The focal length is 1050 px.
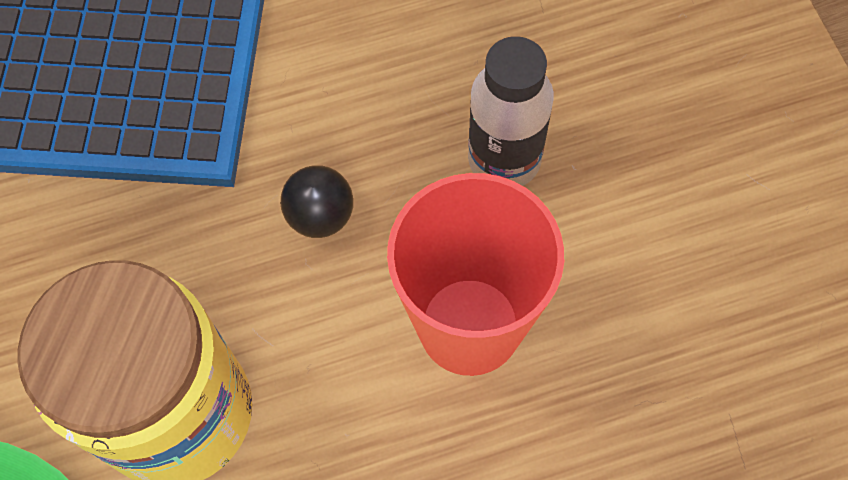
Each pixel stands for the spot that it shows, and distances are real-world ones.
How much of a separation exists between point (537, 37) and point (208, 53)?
0.196 m

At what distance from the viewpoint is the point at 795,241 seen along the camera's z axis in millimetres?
580

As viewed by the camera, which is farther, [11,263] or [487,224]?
[11,263]

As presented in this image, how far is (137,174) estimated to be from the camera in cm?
59.0

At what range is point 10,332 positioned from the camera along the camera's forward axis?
22.34 inches

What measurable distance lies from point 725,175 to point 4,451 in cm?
41.3

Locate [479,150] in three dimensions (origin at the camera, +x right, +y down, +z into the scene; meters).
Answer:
(0.030, -0.048, 0.566)

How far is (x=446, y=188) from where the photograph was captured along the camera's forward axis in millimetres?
483

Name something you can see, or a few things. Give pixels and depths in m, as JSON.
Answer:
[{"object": "bottle", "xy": [510, 111], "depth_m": 0.522}, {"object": "cup", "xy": [474, 268], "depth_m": 0.557}]

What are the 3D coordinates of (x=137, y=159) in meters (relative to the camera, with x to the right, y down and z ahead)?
(-0.161, -0.045, 0.591)

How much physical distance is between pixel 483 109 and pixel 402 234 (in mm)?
91

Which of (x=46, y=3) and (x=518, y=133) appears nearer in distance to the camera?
(x=518, y=133)

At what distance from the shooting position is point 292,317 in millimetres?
568

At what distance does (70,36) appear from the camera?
2.040 ft

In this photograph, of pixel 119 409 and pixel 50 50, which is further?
pixel 50 50

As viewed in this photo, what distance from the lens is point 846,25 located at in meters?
1.597

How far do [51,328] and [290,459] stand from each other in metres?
0.155

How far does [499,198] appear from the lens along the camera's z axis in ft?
1.609
